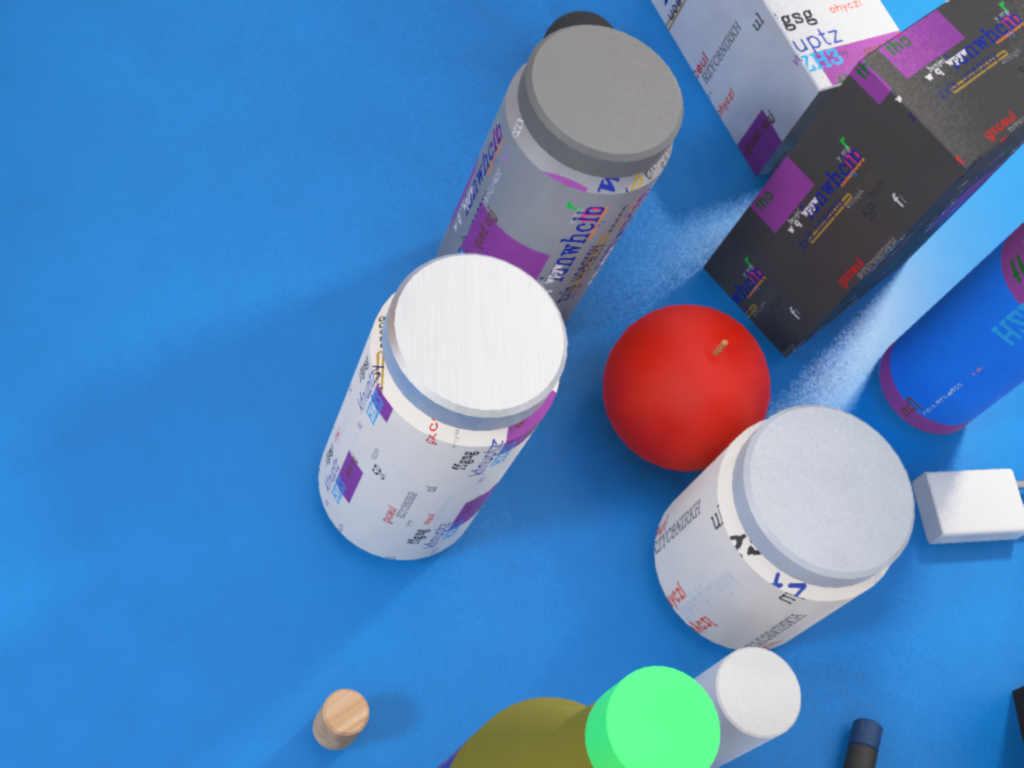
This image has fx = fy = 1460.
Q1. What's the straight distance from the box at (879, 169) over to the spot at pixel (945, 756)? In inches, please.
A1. 10.1

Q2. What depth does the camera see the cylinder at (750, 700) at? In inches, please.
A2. 21.7

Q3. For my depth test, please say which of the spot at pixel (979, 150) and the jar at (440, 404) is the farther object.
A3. spot at pixel (979, 150)

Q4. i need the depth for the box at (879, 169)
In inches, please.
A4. 23.5

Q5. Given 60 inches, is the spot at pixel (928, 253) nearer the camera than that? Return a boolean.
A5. True

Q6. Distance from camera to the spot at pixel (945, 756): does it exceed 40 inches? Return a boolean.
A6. False

